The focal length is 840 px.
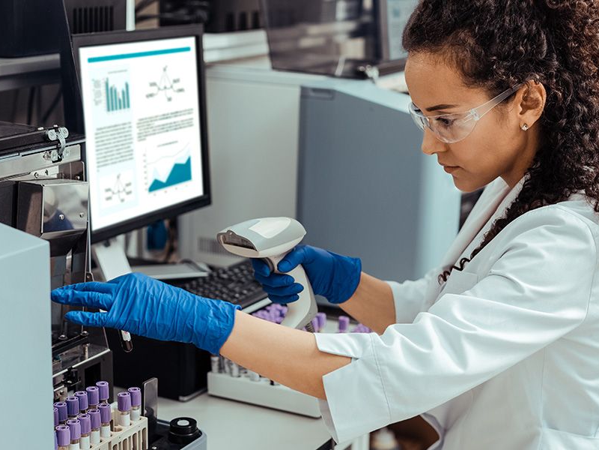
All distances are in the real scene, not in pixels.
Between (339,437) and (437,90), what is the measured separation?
0.47 m

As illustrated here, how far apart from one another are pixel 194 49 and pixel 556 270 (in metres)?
0.91

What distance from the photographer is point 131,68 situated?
152 centimetres

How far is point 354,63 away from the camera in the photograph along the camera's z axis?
206cm

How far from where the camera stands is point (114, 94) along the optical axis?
1489 millimetres

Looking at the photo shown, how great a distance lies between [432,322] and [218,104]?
1.05 m

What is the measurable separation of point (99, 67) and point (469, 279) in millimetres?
726

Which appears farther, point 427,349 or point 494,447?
point 494,447

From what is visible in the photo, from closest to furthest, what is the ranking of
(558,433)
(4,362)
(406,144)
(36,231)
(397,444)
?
(4,362) → (36,231) → (558,433) → (406,144) → (397,444)

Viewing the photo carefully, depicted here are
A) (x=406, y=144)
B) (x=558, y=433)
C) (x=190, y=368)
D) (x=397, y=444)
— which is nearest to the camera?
(x=558, y=433)

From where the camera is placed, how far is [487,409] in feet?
3.98

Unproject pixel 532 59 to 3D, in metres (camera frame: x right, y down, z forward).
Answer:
(0.30, -0.21, 1.09)

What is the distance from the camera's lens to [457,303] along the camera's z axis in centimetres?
105

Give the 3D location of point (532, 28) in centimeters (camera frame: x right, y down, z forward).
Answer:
(30, -25, 108)

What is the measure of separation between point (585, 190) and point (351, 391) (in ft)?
1.37

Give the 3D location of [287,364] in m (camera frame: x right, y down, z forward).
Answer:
(-0.01, 0.17, 1.05)

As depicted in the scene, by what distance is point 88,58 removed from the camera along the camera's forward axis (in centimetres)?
142

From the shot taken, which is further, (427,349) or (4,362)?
(427,349)

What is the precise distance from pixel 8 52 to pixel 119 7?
0.57m

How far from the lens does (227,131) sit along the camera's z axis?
1.94 meters

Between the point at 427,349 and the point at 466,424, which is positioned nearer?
the point at 427,349

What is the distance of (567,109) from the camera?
1.11 metres

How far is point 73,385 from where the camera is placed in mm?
1036
